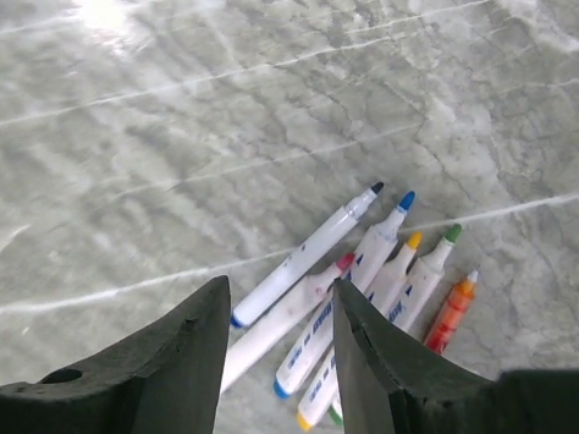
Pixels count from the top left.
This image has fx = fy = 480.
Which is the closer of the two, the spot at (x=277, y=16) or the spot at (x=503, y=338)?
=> The spot at (x=277, y=16).
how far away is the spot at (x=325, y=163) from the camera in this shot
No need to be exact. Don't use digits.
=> One hundred eighty-five millimetres.
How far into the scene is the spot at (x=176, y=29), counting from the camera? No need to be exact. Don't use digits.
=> One hundred sixty-six millimetres.
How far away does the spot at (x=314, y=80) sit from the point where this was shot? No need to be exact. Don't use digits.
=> One hundred seventy-two millimetres.
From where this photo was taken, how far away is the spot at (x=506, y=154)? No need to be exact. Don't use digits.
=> One hundred eighty-three millimetres.
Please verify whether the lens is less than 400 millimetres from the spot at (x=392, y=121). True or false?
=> True.
